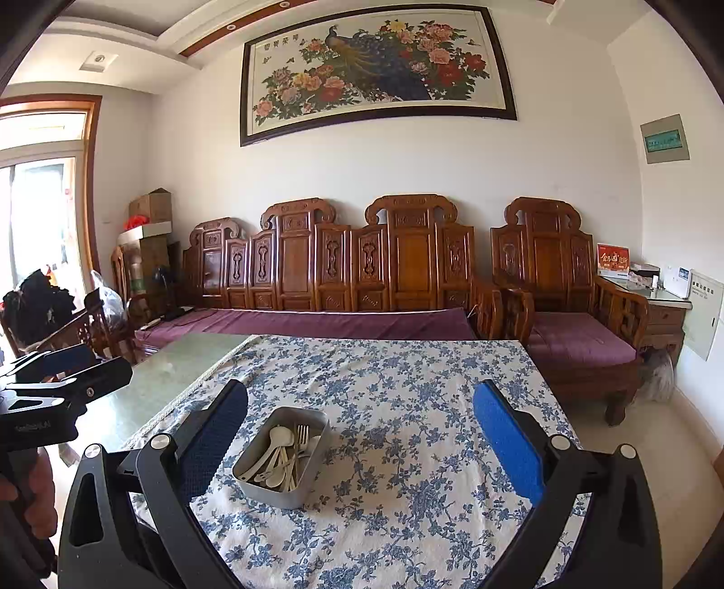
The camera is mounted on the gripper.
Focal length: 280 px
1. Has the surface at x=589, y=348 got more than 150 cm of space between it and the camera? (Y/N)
N
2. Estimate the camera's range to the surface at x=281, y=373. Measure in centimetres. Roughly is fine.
77 cm
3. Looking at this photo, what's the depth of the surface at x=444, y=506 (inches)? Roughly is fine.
13 in
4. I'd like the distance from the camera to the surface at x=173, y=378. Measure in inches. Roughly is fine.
29 in
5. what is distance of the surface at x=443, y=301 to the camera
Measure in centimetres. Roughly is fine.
150 cm
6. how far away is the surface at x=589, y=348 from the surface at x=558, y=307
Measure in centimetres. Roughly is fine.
53 cm
